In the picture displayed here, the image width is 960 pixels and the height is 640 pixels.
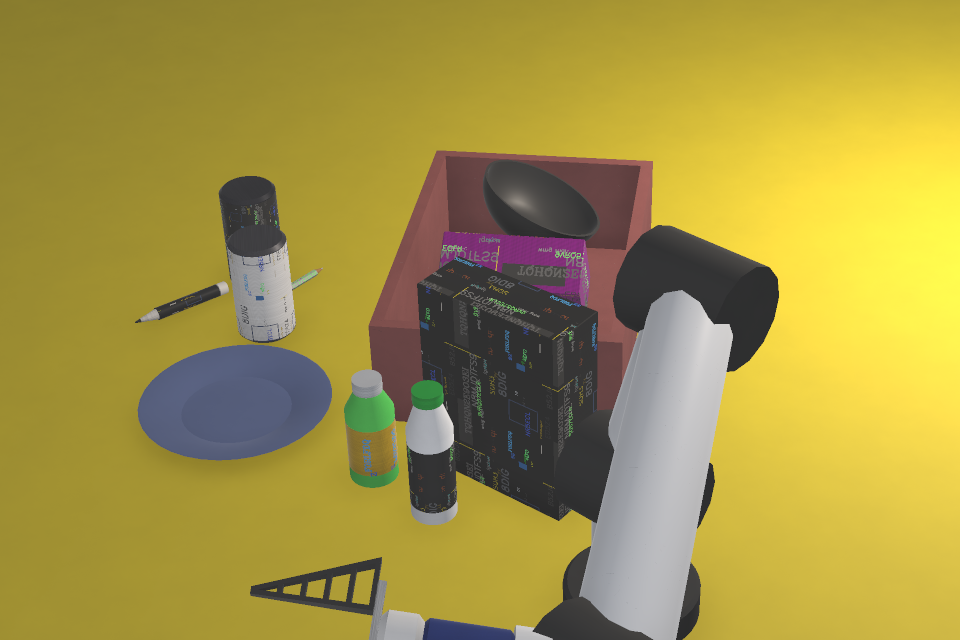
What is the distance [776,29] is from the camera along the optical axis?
101.62 inches

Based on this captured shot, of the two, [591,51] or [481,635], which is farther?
[591,51]

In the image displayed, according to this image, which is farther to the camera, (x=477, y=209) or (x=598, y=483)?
(x=477, y=209)

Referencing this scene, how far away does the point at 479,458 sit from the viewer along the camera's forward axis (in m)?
1.683

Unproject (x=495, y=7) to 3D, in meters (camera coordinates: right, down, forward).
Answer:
(0.025, -0.496, 2.684)

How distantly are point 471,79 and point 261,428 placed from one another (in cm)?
85.9

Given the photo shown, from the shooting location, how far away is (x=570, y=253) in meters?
1.847

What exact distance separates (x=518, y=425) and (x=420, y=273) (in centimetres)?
35.0

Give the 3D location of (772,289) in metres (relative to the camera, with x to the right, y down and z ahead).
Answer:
(0.243, -0.025, 1.408)

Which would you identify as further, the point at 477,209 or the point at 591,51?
the point at 591,51

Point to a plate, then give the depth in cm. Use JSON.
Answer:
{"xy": [234, 402], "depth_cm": 182.2}

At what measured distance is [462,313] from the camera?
1.597m

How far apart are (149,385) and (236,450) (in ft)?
0.509

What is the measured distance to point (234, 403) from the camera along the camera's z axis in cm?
182.0

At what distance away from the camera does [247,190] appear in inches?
77.45

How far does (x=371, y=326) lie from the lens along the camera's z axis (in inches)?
68.04

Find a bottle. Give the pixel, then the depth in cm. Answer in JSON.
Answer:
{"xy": [431, 456], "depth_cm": 160.3}

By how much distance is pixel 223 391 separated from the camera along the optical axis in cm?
183.9

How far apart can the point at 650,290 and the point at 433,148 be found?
3.108 ft
